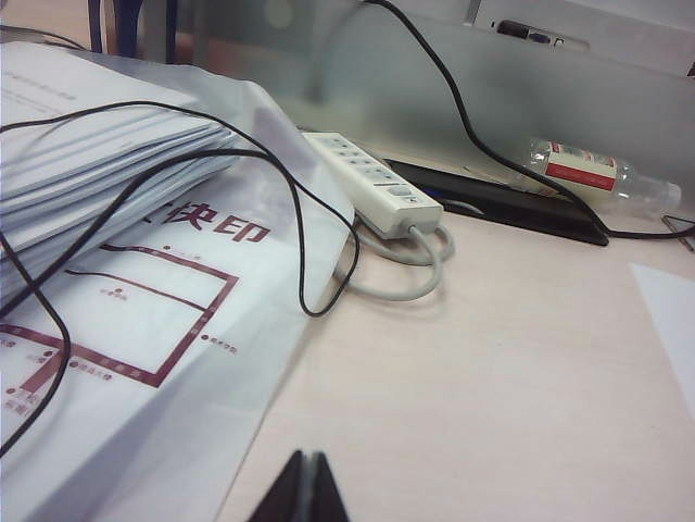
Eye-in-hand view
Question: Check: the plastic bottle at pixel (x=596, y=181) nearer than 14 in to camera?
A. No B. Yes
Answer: A. No

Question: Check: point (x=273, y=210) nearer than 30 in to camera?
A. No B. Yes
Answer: B. Yes

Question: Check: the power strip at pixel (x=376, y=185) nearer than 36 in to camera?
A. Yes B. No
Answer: A. Yes

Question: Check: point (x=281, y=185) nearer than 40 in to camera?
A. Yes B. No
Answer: A. Yes

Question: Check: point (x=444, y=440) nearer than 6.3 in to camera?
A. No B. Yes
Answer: A. No

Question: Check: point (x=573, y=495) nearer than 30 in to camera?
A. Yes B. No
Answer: A. Yes

